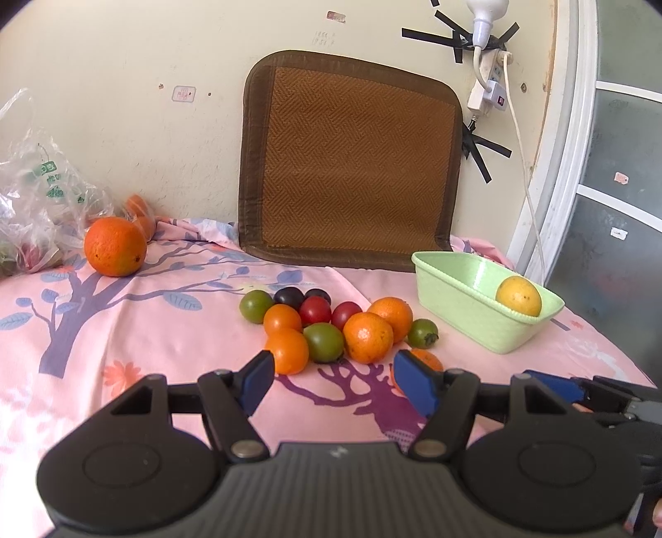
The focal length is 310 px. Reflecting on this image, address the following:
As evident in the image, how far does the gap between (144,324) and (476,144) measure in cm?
63.2

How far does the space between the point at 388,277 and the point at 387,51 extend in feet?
1.24

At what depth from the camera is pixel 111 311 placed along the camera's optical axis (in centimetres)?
20.5

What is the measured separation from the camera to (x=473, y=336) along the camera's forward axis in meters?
0.30

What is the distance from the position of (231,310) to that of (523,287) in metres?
0.32

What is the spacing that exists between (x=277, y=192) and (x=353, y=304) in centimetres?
27.0

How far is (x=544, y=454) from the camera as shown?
0.05 m

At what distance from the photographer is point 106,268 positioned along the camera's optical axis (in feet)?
0.80

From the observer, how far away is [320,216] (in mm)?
485

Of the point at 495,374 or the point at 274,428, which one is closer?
the point at 274,428

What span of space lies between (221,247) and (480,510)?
0.43 meters

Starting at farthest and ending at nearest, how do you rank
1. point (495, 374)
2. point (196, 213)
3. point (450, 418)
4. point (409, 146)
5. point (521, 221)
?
1. point (521, 221)
2. point (409, 146)
3. point (196, 213)
4. point (495, 374)
5. point (450, 418)

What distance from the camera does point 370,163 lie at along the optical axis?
46.9 centimetres

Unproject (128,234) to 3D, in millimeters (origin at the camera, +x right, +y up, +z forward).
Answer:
(-208, 51, 252)

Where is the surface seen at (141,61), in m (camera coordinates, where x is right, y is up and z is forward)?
(-0.286, 0.325, 0.286)

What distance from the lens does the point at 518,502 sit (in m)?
0.04

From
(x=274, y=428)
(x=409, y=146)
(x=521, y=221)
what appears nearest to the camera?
(x=274, y=428)

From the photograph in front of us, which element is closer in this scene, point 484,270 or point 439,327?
point 439,327

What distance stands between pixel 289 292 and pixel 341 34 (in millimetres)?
415

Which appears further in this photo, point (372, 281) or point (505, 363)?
point (372, 281)

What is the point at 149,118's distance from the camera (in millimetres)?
337

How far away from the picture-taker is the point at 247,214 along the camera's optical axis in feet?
1.47

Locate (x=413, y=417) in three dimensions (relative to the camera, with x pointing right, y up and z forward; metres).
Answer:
(0.049, -0.088, 0.188)
